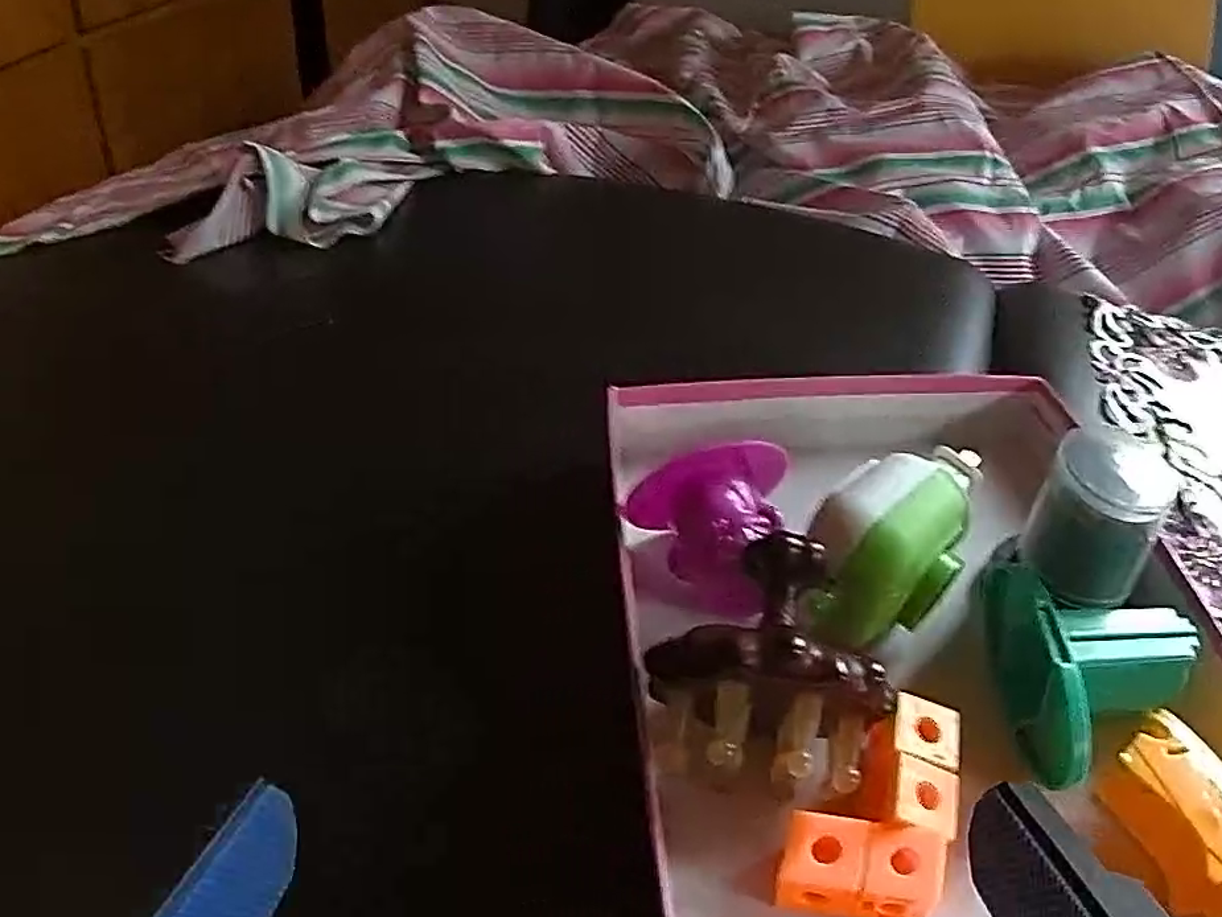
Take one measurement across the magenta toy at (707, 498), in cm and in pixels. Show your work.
True size ≈ 4.7 cm
Edges: (684, 585), (722, 444)
Size in the image = √((722 - 684)² + (585 - 444)²) = 146 px
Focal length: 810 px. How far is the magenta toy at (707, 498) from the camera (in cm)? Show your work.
Depth = focal length · true size / size in the image = 810 · 4.7 / 146 = 26.1 cm
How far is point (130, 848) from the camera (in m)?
0.21
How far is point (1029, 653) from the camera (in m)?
0.22
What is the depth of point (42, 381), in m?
0.40
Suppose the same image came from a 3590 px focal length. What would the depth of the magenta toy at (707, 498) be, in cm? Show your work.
Depth = focal length · true size / size in the image = 3590 · 4.7 / 146 = 115.6 cm
